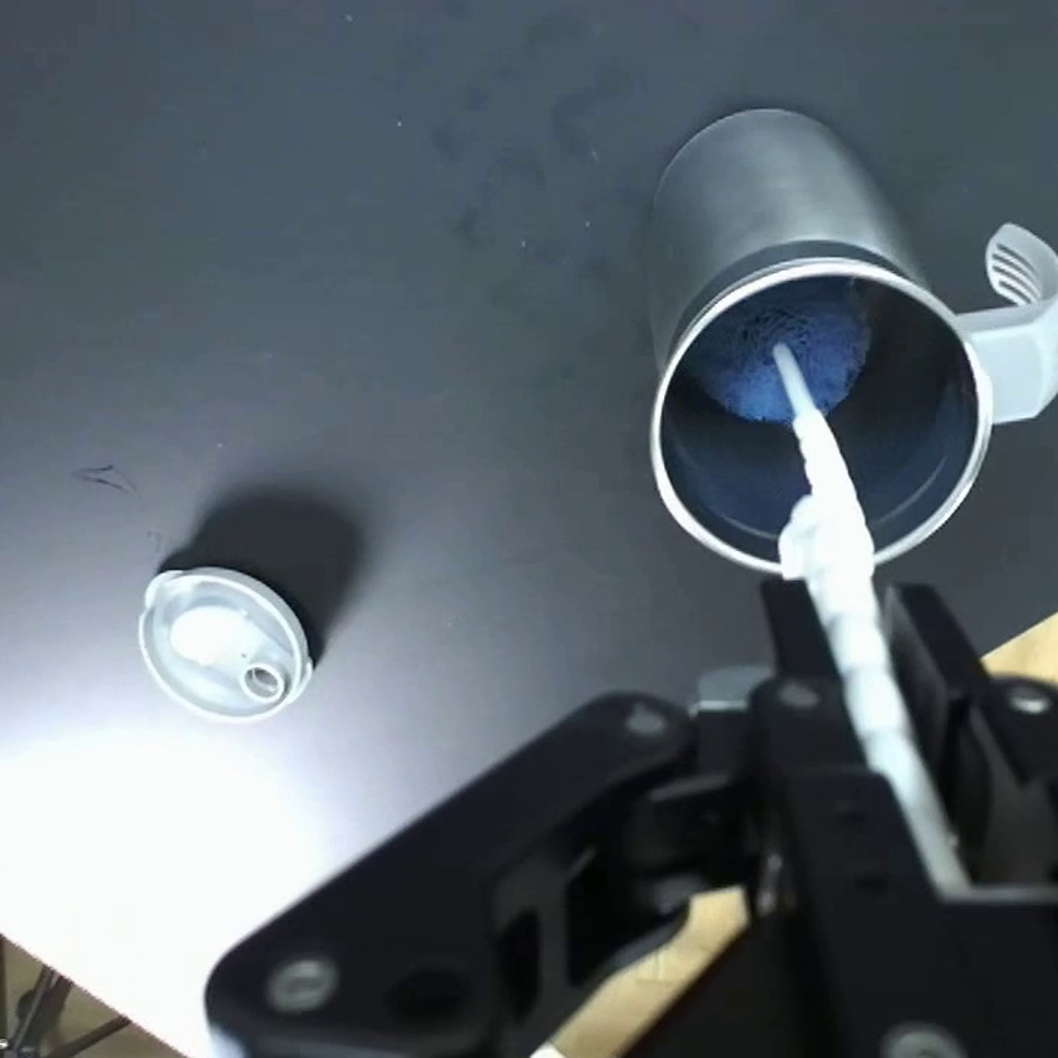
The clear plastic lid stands 0.022 m high.
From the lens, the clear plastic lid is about 0.562 m away.
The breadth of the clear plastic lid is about 0.091 m.
